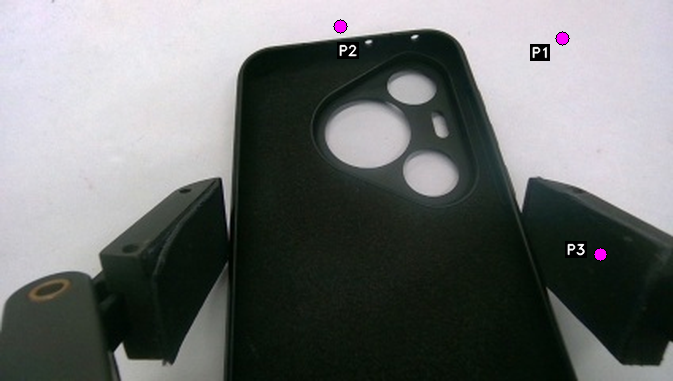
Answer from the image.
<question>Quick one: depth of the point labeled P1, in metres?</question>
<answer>0.135</answer>
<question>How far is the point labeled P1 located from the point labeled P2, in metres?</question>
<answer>0.089</answer>
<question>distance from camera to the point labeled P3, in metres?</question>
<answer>0.066</answer>
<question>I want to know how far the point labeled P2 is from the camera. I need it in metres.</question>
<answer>0.145</answer>
